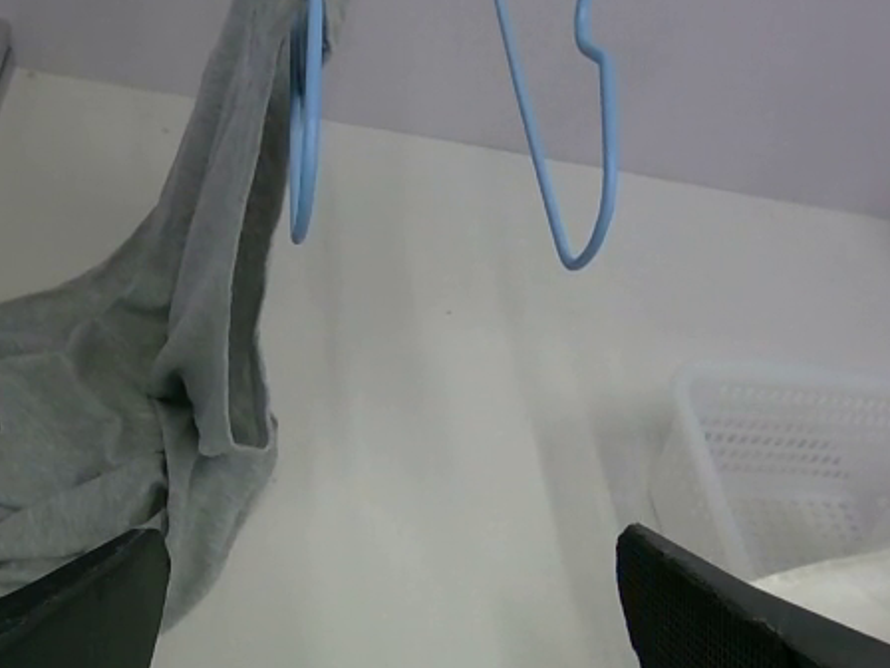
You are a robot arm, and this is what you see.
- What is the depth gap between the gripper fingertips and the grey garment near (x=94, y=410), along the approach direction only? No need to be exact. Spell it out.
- two hundred twenty-four millimetres
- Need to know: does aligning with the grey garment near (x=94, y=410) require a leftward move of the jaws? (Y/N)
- Y
